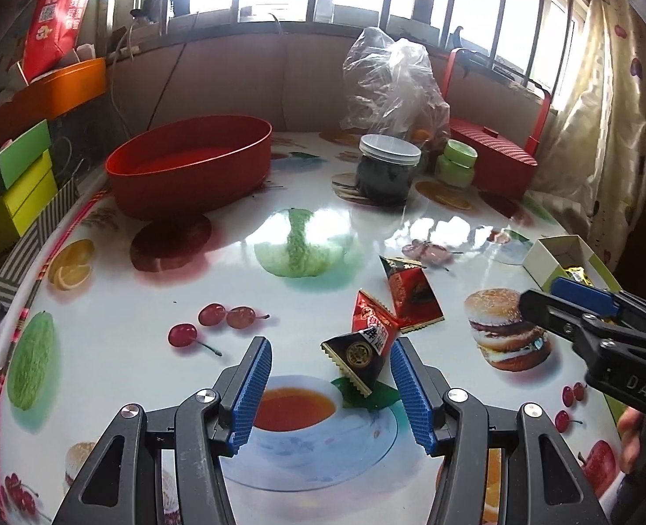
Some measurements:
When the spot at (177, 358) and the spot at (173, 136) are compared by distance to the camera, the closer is the spot at (177, 358).
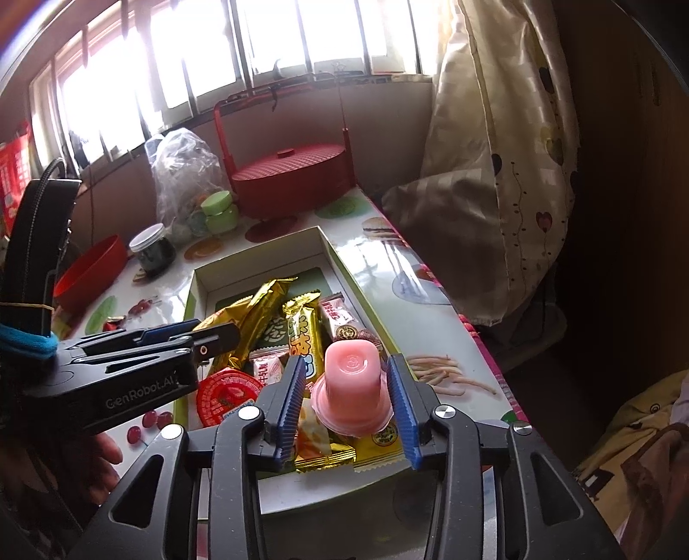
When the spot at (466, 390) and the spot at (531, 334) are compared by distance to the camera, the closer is the spot at (466, 390).
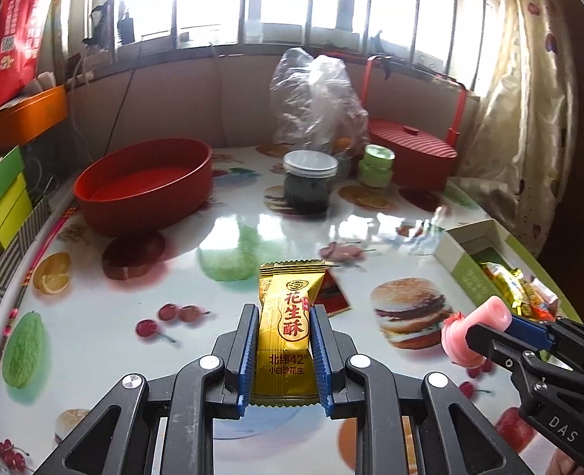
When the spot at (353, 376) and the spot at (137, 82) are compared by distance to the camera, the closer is the spot at (353, 376).
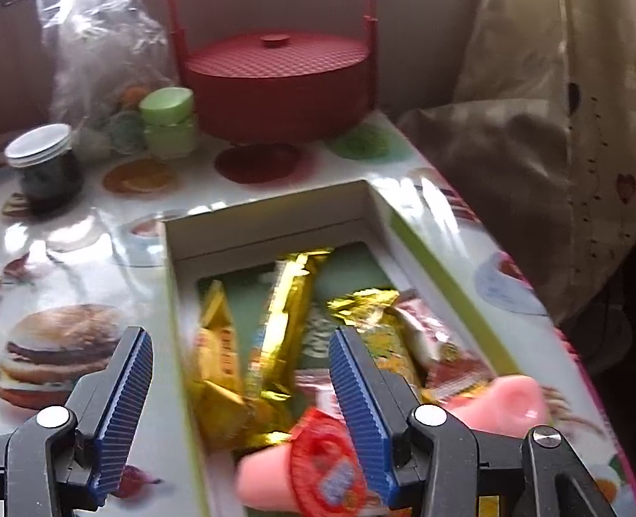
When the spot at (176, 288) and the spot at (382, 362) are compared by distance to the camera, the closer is the spot at (382, 362).
